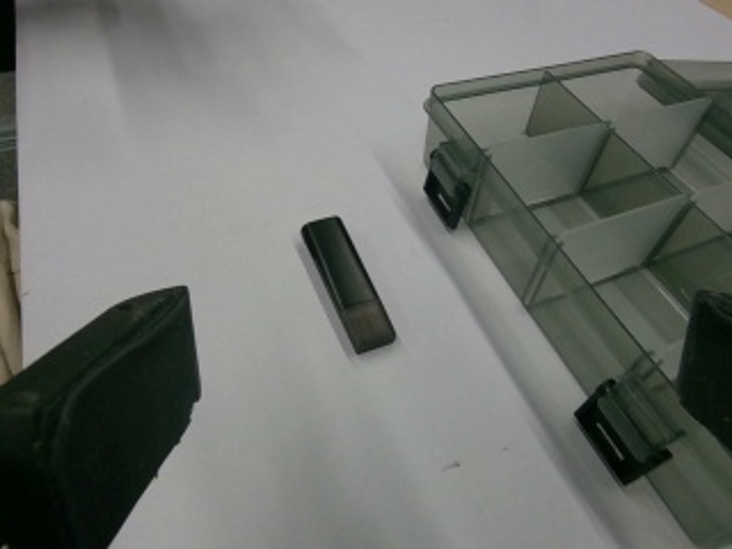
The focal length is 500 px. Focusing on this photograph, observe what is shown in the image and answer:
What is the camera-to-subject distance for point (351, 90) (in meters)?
0.289

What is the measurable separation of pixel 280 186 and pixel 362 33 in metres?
0.158

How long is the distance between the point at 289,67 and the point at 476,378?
0.725ft

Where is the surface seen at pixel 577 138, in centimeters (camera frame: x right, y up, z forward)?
(9.0, 5.8, 20.5)

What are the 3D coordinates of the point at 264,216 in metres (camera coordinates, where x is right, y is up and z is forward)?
(-0.045, 0.026, 0.225)

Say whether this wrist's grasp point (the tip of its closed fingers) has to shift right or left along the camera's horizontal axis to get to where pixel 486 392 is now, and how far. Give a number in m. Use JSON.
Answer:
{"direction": "right", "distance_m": 0.028}

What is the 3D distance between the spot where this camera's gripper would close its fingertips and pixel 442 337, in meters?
0.081

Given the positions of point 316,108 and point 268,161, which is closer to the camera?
point 268,161

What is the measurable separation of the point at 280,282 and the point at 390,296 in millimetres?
44

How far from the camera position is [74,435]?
0.057 m

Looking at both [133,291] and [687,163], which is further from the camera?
[687,163]

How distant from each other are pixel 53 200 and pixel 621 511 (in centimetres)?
25.3

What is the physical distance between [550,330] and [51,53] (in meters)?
0.315

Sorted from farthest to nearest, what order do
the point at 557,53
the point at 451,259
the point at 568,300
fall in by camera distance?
1. the point at 557,53
2. the point at 451,259
3. the point at 568,300

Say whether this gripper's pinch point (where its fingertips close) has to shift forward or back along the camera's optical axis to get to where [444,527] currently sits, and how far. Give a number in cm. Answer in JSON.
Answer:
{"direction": "forward", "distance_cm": 3.7}

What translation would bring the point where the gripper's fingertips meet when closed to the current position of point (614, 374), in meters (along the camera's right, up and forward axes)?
(0.062, -0.025, 0.039)

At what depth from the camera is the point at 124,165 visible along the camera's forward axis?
0.792 feet

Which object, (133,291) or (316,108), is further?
(316,108)

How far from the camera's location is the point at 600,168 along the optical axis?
0.219 meters

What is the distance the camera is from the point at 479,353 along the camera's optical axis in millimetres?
185

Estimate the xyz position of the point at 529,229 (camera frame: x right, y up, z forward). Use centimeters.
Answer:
(5.9, 1.6, 17.5)

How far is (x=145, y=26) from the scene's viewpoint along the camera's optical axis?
32.4cm

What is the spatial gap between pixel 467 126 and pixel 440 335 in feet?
0.364

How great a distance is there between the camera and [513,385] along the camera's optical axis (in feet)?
0.582

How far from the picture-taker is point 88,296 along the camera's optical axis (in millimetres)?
195

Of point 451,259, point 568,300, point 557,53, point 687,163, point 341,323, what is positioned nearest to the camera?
point 568,300

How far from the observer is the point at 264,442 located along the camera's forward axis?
16.3 cm
